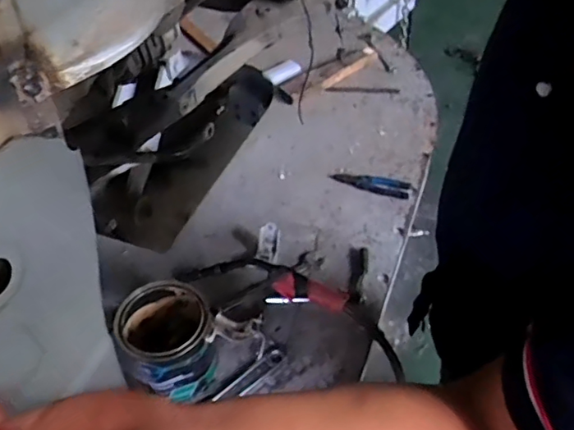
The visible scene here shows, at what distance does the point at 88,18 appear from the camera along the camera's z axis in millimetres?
295

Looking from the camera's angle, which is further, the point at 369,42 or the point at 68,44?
the point at 369,42

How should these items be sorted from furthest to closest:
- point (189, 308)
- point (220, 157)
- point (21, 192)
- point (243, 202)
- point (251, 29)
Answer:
point (220, 157) > point (243, 202) > point (251, 29) > point (189, 308) > point (21, 192)

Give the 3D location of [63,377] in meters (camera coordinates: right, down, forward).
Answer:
(-0.133, 0.097, 0.336)

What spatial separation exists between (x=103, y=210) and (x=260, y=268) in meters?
0.88

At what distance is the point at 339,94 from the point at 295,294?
0.79 m

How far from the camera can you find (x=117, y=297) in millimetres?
1180

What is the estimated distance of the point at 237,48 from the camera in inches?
46.78

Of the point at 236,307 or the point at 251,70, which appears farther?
the point at 251,70

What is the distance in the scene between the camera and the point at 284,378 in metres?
1.04

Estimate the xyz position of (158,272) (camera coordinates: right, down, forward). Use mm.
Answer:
(-286, 129, 1242)

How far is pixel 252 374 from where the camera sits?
3.446 ft

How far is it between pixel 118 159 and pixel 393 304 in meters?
1.15

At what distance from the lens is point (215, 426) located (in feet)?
0.80

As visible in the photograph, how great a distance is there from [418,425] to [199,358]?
0.68 metres

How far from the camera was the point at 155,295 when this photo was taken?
996 mm

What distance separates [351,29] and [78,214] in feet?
6.47

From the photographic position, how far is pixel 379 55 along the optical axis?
1.89 meters

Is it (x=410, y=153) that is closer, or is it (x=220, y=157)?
(x=410, y=153)

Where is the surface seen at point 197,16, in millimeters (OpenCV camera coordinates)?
(-311, -694, 1938)

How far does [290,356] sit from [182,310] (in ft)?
0.74

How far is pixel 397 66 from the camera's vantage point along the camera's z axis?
6.012 ft

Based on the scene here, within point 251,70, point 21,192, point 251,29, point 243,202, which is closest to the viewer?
point 21,192
